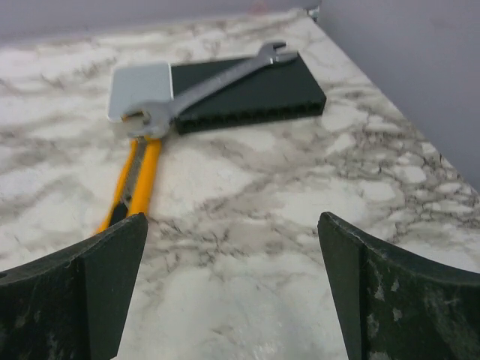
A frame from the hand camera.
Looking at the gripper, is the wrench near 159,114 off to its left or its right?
Left.

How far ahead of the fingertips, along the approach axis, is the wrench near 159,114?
149 mm.

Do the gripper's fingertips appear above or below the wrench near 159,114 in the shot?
Below.

